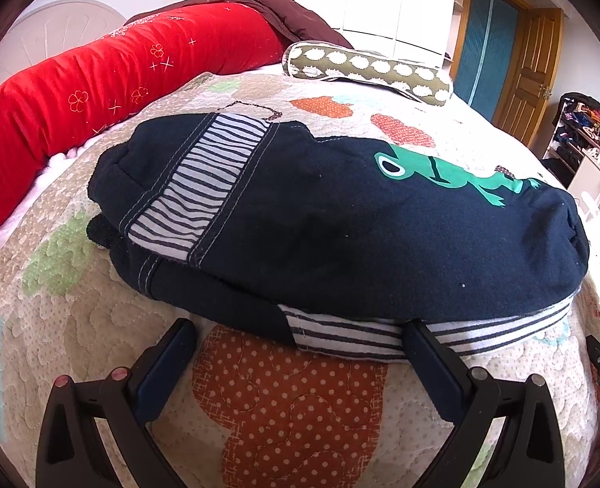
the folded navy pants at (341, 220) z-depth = 5.0 inches
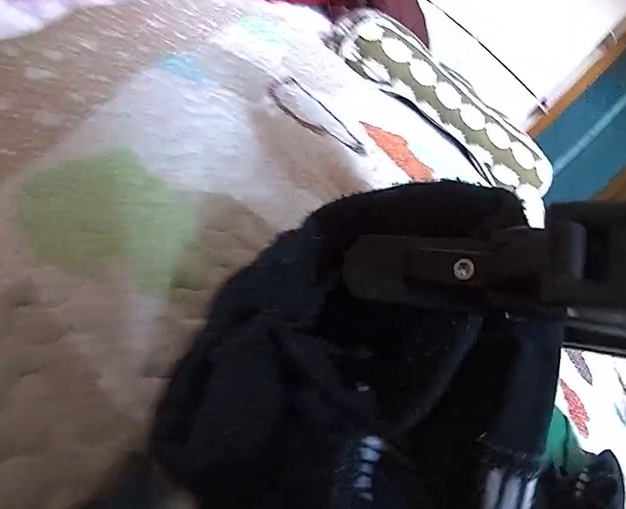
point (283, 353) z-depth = 4.7 inches
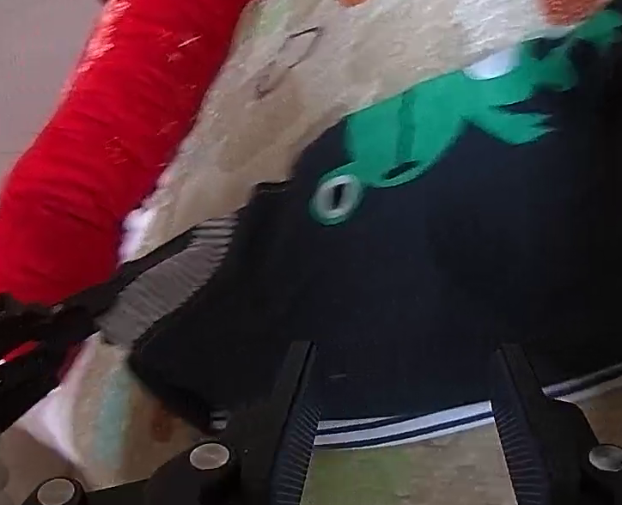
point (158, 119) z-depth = 26.8 inches
